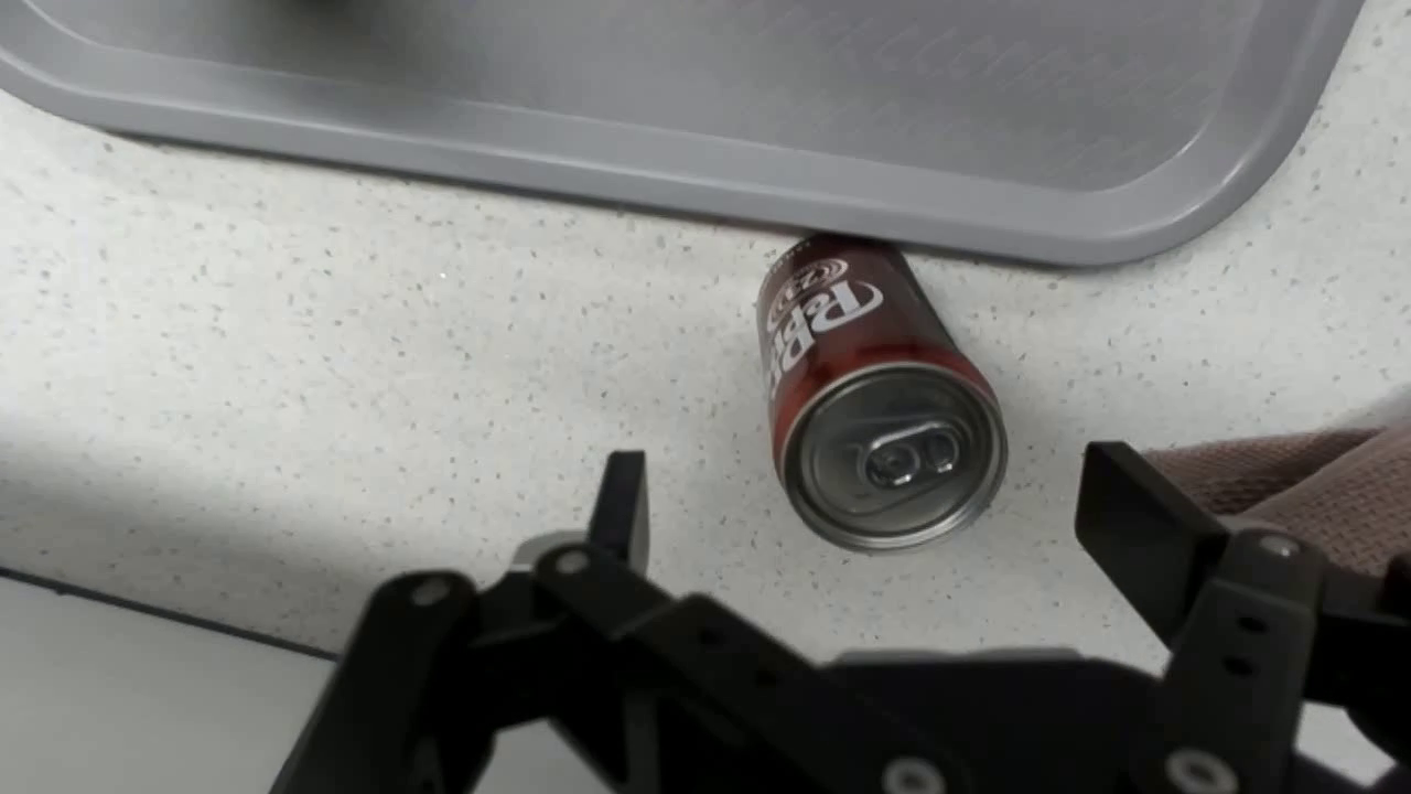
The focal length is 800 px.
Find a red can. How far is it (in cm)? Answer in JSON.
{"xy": [883, 385], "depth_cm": 18.5}
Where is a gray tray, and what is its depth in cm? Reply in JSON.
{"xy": [660, 165], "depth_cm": 25.0}
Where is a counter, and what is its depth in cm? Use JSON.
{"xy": [441, 331], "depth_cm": 29.1}
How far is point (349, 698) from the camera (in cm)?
8.6
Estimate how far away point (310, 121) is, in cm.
24.3
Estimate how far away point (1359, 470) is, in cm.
27.6
